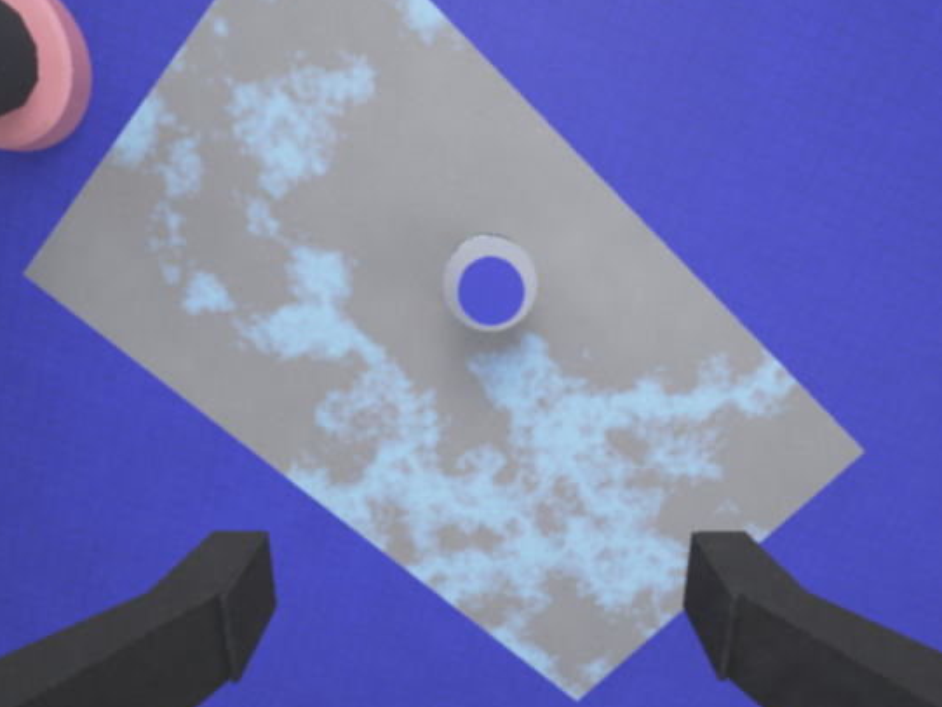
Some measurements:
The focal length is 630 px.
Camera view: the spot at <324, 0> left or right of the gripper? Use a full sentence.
To grasp the spot at <324, 0>, the jaws have to slide left.
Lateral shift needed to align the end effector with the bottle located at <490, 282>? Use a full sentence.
The arm's lateral step to align the jaws with the bottle located at <490, 282> is 0.4 centimetres right.
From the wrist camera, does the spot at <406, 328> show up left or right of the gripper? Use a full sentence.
The side of the gripper that the spot at <406, 328> is on is the left.
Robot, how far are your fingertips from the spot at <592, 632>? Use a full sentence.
The gap between the jaw tips and the spot at <592, 632> is about 38.8 centimetres.
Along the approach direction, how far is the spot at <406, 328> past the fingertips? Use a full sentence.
The spot at <406, 328> lies ahead of the gripper tips, along the gripper axis, by 29.8 centimetres.
